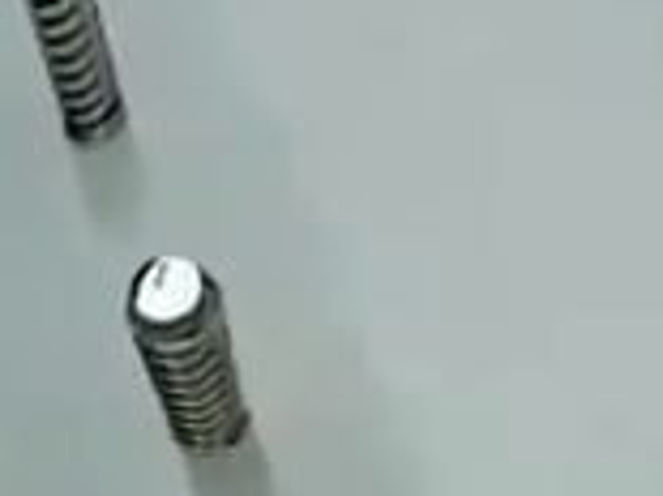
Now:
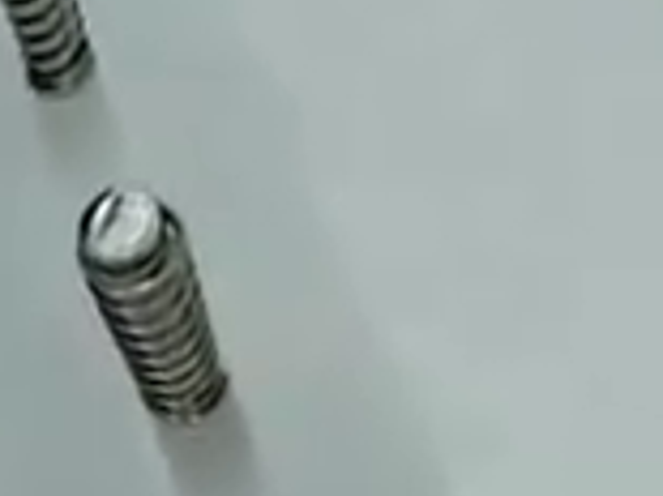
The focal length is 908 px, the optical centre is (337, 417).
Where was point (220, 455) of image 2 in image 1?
[239, 484]
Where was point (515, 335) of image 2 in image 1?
[514, 382]
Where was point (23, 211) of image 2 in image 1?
[54, 252]
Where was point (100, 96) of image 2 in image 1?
[131, 148]
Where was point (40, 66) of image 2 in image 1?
[76, 118]
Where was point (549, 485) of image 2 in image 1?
out of view
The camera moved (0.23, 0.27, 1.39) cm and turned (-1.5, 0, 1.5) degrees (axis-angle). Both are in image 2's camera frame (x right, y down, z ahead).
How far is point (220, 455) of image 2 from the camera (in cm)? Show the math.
Same point in image 1: (239, 484)
Lens distortion: small
Corrected for the turn = (239, 484) rotated by (1.5, 0, -1.5) degrees = (241, 463)
Shift in x = 241 − 220 = 21 px
Pixels from centre = 241 − 337 = -96 px
Depth = (focal length × move right − pixels from centre × move ahead) ÷ shift = (908 × 0.23 − (-96) × 1.39) ÷ 21 = (208.84 − (-133.44)) ÷ 21 = 342.28 ÷ 21 = 16.3 cm
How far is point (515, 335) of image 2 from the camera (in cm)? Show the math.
Same point in image 1: (514, 382)
Lens distortion: small
Corrected for the turn = (514, 382) rotated by (1.5, 0, -1.5) degrees = (513, 354)
Shift in y = 354 − 335 = 19 px
Pixels from centre = 354 − 417 = -63 px
Depth = (focal length × move down − pixels from centre × move ahead) ÷ shift = (908 × 0.27 − (-63) × 1.39) ÷ 19 = (245.16 − (-87.57)) ÷ 19 = 332.73 ÷ 19 = 17.5 cm
